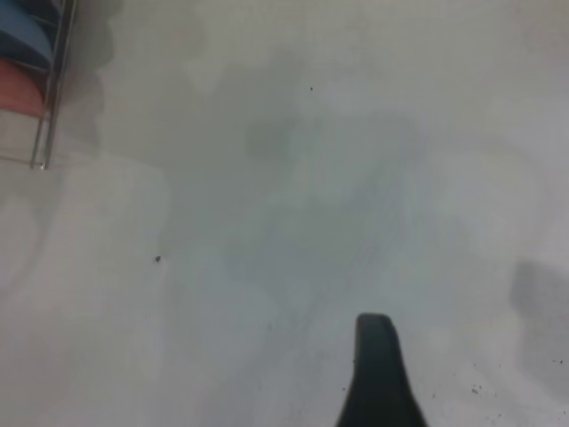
Q: Estimate the camera's range to the surface at x=324, y=269.
A: approx. 12.3 inches
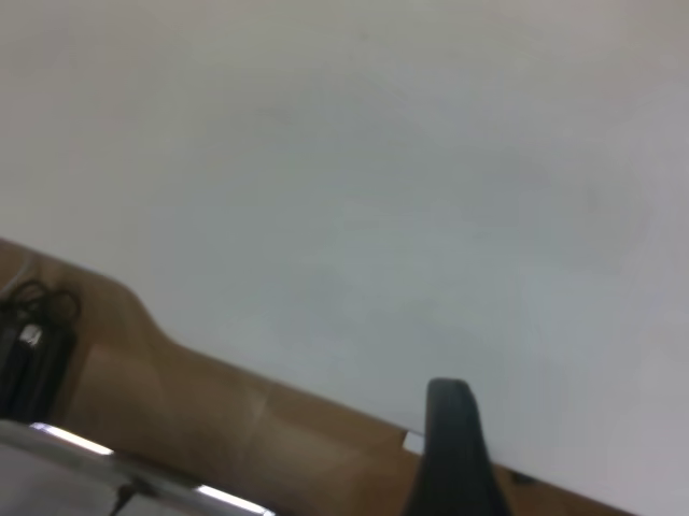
Q: Estimate the camera's range to the surface at x=181, y=37.
A: approx. 18.7 inches
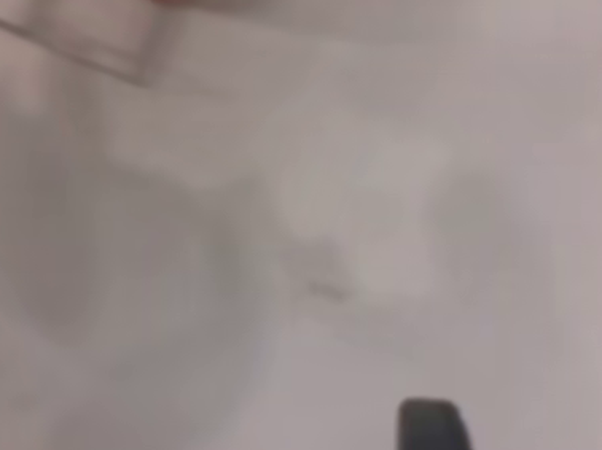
Q: Estimate the camera's range to the surface at x=46, y=197.
A: approx. 16.7 inches
